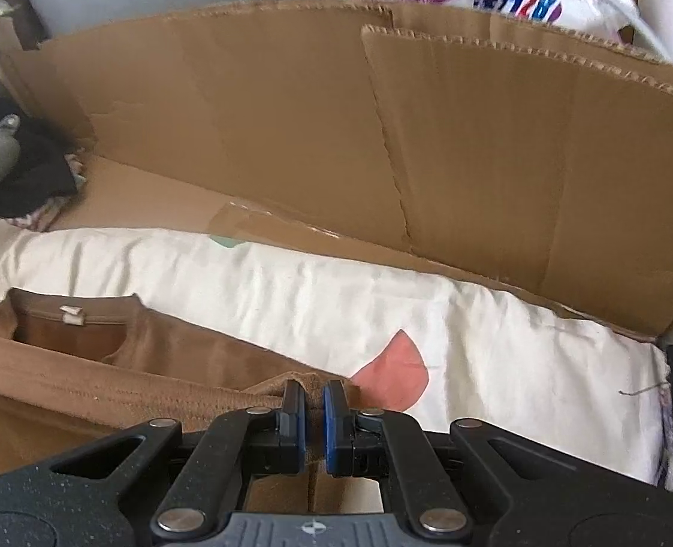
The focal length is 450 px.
- depth from camera for point (271, 261)
[A] 1889 millimeters
[B] 4142 millimeters
[C] 861 millimeters
[D] 393 millimeters
- D
- Check which of point (17, 241) and point (471, 325) is farther from the camera.
[A] point (17, 241)
[B] point (471, 325)
- A
- depth of point (504, 48)
[A] 825 millimeters
[B] 387 millimeters
[C] 182 millimeters
[D] 1757 millimeters
- C
- Which is nearer to us in this shot, point (633, 341) or point (265, 338)?
[A] point (633, 341)
[B] point (265, 338)
- A
- I'd like to know the distance between point (257, 65) and point (265, 338).
[A] 106 millimeters
[B] 151 millimeters
[C] 215 millimeters
- C
- Give the 3D distance separating point (471, 325) and point (17, 241).
[A] 1137 millimeters
[B] 374 millimeters
[C] 542 millimeters
[D] 785 millimeters
- C
